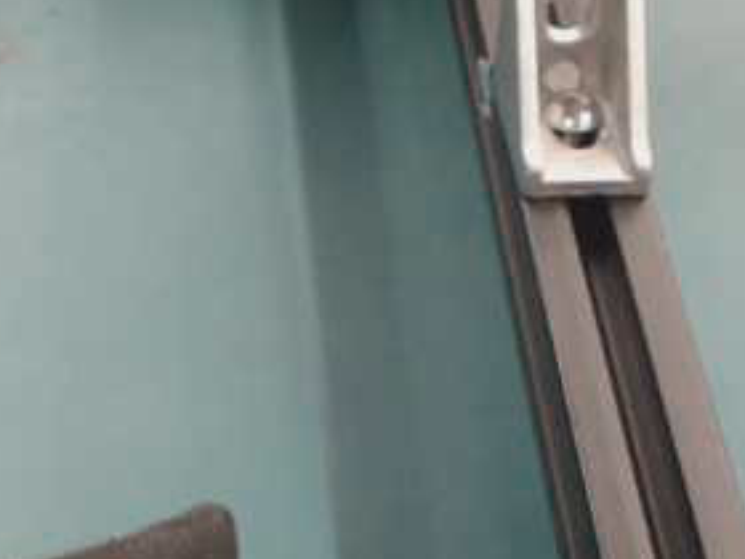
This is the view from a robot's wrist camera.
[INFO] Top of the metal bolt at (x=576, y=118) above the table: 0.042 metres
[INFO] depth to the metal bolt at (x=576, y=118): 0.242 metres
